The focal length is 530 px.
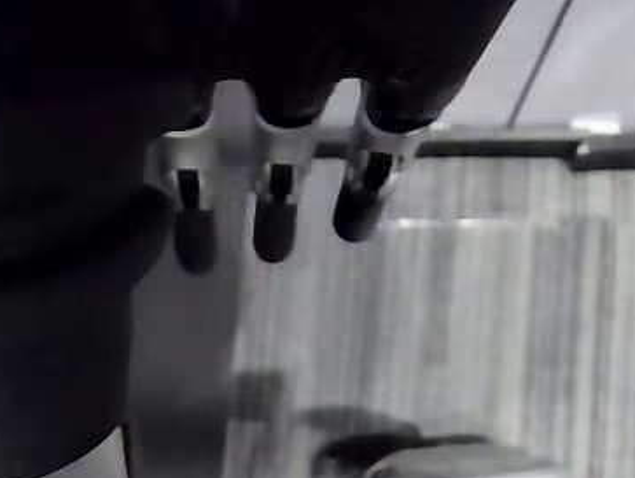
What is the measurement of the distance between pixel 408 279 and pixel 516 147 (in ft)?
0.586

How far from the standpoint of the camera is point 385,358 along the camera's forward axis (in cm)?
58.1

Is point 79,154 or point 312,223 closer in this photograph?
point 79,154

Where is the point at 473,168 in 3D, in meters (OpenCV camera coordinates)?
(0.172, -0.076, 0.633)

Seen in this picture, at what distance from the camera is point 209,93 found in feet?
0.253

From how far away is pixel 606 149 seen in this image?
59.8 cm

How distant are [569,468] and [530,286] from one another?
0.625 ft

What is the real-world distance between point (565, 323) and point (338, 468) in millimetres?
284

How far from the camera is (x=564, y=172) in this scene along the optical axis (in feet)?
2.037

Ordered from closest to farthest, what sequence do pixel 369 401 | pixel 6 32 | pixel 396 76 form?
1. pixel 6 32
2. pixel 396 76
3. pixel 369 401

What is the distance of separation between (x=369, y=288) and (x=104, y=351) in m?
0.549

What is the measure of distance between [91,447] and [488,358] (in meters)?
0.556

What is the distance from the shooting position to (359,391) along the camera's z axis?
57.3 cm

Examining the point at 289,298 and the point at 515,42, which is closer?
the point at 515,42

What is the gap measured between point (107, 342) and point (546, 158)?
632mm

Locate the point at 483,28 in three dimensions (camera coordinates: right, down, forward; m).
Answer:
(0.028, -0.035, 0.100)

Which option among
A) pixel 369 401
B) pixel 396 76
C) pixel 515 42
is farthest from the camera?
pixel 369 401

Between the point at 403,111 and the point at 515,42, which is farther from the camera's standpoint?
the point at 515,42

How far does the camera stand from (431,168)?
2.091 ft

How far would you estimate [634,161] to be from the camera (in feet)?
1.994

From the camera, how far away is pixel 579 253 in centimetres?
59.6

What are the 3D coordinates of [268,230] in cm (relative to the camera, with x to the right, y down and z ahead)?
(-1.6, -0.3, 17.9)

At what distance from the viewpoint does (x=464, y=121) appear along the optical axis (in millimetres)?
577
